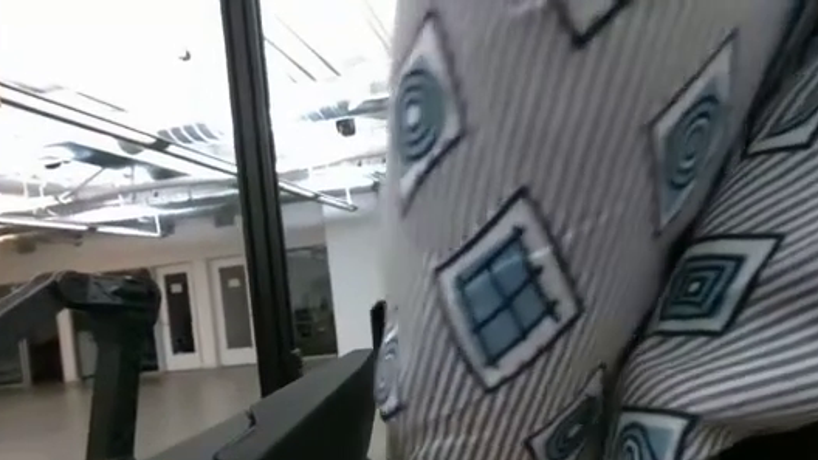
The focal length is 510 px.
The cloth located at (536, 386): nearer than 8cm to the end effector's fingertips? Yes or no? yes
